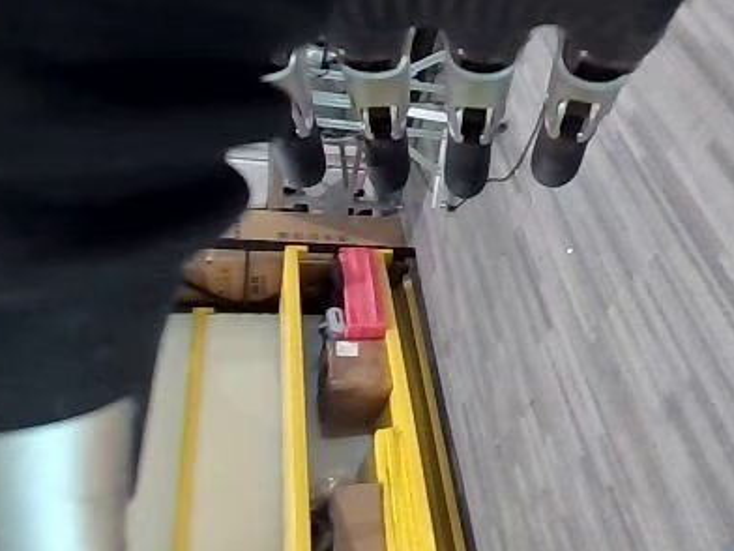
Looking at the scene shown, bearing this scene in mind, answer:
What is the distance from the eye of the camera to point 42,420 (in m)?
0.095

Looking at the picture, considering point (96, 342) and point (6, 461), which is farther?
point (6, 461)

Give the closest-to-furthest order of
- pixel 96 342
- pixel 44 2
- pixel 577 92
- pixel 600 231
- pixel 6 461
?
pixel 44 2 → pixel 96 342 → pixel 6 461 → pixel 577 92 → pixel 600 231

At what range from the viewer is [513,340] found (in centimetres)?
150.7

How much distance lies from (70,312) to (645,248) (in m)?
1.105

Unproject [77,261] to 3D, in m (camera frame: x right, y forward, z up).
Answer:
(-0.033, 0.069, 0.002)

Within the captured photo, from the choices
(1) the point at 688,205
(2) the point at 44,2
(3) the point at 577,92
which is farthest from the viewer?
(1) the point at 688,205

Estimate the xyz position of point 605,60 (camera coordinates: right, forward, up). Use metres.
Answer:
(0.045, 0.108, 0.040)

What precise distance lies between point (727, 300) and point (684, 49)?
1.390 ft

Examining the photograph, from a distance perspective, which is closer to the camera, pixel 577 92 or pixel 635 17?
pixel 635 17

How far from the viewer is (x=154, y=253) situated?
0.244 feet

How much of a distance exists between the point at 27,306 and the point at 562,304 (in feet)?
4.289

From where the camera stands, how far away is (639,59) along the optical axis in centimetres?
10.9

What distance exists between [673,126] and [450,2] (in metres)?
1.051

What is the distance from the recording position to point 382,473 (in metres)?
1.848

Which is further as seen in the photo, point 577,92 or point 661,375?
point 661,375

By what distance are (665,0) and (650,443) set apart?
3.580 feet

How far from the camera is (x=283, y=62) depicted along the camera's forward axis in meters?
0.075

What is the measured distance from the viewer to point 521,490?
4.794 feet

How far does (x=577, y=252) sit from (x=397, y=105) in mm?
1151

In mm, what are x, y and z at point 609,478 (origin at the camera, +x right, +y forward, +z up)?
(476, 1126, -400)

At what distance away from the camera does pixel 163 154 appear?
68 mm

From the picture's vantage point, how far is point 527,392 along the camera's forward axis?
1.436 meters
